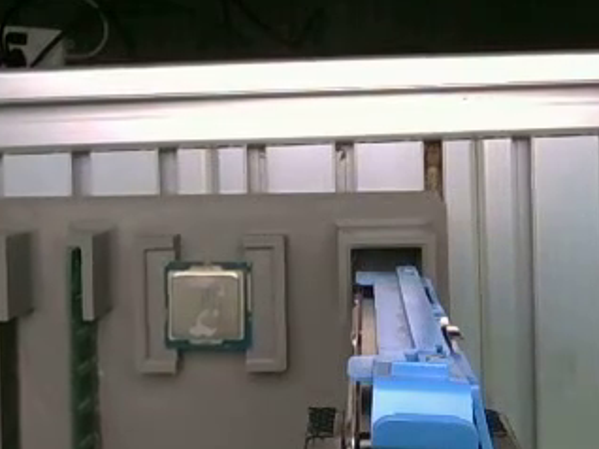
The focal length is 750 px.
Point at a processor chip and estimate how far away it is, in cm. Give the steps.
Position in the image: (204, 293)
Edge pixels: (208, 265), (208, 348)
Size in the image = 348 - 265 = 83 px
Physical size ≈ 3.6 cm
Depth = focal length · physical size / size in the image = 750 · 3.6 / 83 = 32.5 cm
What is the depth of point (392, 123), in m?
0.338
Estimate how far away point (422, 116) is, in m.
0.338
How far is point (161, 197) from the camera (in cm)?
33.1
